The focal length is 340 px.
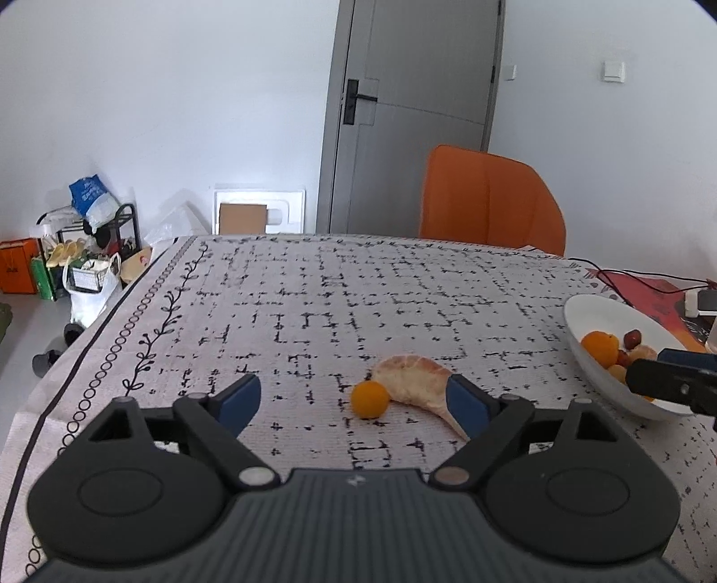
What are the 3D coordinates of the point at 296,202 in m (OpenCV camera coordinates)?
(-0.299, -0.483, 1.598)

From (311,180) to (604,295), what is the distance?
1.431 m

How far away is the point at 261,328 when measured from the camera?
27.1 cm

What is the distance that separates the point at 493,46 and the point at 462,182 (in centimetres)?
132.5

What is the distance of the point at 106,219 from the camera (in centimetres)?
127.7

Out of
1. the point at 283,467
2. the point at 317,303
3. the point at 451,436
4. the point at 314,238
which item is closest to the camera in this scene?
the point at 283,467

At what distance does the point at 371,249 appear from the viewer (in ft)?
1.501

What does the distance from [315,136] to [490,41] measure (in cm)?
111.8

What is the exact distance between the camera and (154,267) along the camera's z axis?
1.144ft

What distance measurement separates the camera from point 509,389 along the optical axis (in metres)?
0.242

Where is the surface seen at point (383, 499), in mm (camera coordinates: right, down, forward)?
(5, 36, 53)

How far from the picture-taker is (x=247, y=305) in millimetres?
302

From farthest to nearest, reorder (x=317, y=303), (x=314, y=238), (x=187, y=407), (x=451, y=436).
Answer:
(x=314, y=238)
(x=317, y=303)
(x=451, y=436)
(x=187, y=407)

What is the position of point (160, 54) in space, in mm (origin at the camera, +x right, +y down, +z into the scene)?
(-962, -1203, 1083)

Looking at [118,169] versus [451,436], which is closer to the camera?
[451,436]

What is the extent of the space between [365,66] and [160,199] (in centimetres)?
123.4

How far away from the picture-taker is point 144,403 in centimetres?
18.2

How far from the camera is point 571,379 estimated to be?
0.254 meters

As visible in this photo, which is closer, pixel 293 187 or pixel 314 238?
pixel 314 238

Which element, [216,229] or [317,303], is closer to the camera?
[317,303]

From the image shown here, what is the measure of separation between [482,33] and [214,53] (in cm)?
137.8

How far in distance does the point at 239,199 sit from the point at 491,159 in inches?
47.53

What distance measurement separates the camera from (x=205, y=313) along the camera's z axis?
0.934 ft
